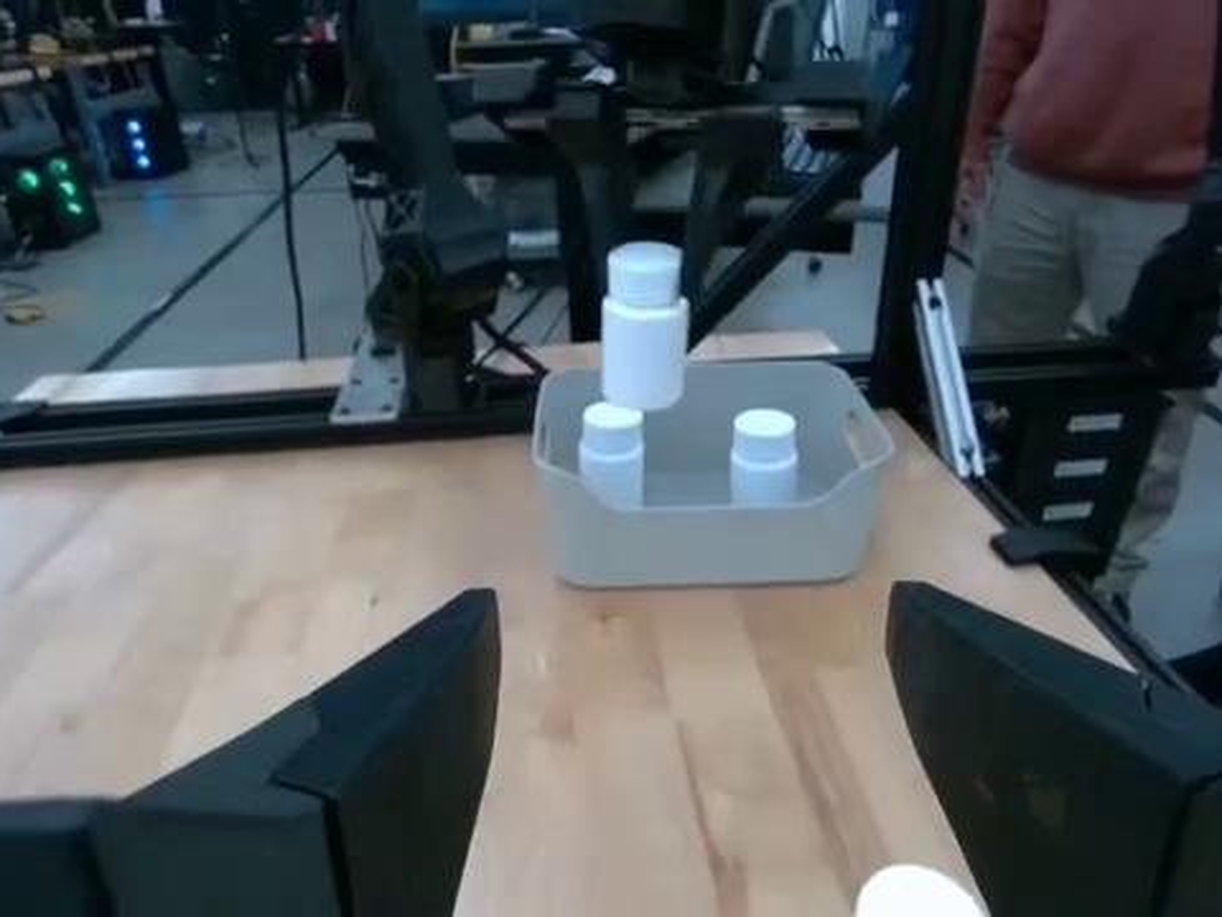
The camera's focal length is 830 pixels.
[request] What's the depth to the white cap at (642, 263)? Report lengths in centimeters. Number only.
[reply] 36
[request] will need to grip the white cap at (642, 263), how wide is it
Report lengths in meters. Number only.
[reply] 0.03
